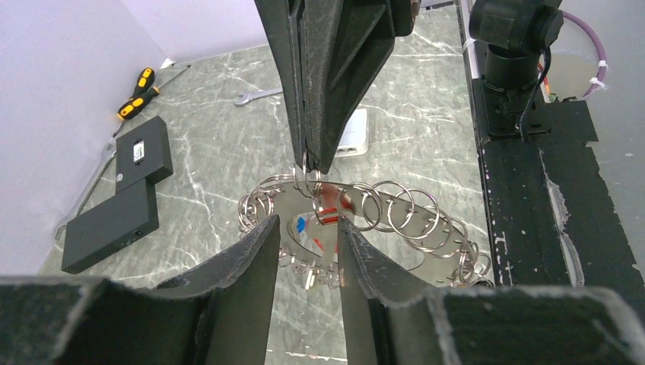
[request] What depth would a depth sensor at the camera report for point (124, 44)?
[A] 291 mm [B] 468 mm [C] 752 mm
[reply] C
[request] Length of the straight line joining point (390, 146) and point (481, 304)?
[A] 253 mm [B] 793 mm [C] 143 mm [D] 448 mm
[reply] D
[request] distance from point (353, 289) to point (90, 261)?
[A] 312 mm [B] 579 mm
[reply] B
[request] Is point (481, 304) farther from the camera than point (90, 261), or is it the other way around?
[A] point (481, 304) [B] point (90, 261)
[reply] B
